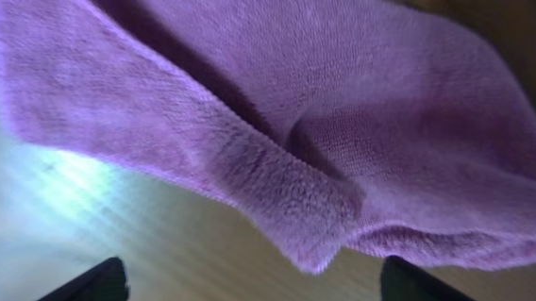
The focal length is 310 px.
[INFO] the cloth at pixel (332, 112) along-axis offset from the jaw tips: 0.072 m
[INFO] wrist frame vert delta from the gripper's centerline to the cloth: up: 0.035 m
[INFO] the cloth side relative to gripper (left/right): right
